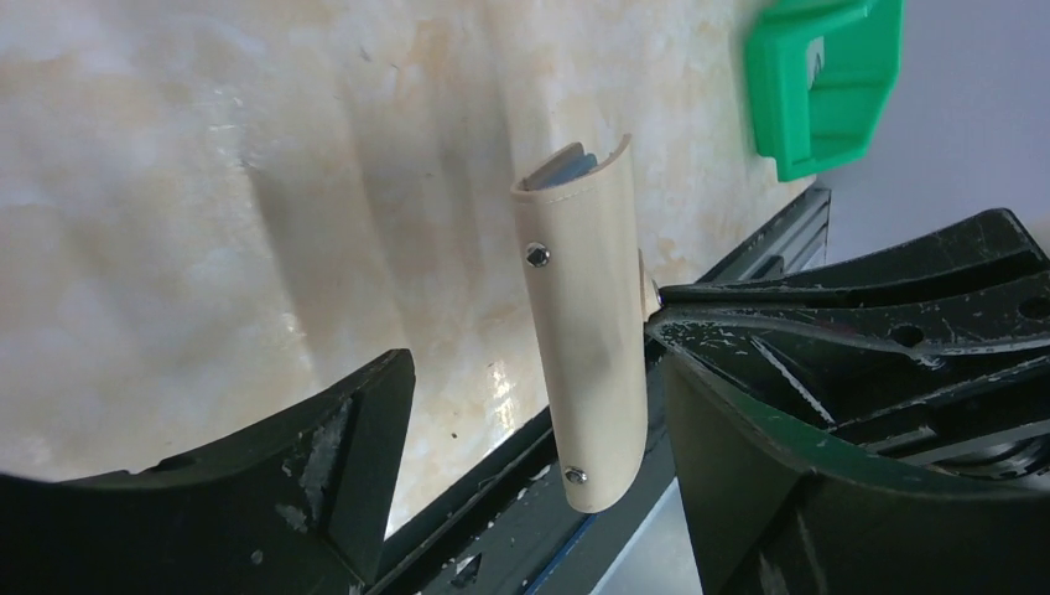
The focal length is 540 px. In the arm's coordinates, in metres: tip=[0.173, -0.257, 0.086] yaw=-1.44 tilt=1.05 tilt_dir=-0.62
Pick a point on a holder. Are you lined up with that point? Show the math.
Holder: pixel (582, 336)
Going straight down, the gripper lands at: (378, 326)
Offset right in the picture ≈ 0.007 m
Offset up in the picture ≈ 0.009 m
Picture right, in the arm's axes = (cos(yaw), sin(yaw)) = (cos(-1.44), sin(-1.44)) = (0.130, -0.991)
Picture up, in the arm's axes = (-sin(yaw), cos(yaw)) = (0.991, 0.130)
Move = offset right * picture right + offset up * picture up = 0.007 * (0.130, -0.991) + 0.009 * (0.991, 0.130) = (0.010, -0.006) m
Target = tip + move = (0.173, -0.257) + (0.010, -0.006) = (0.183, -0.263) m
Distance to move = sqrt(0.010^2 + (-0.006)^2) = 0.012 m
Lined up (within 0.02 m)? 0.012 < 0.02, so yes
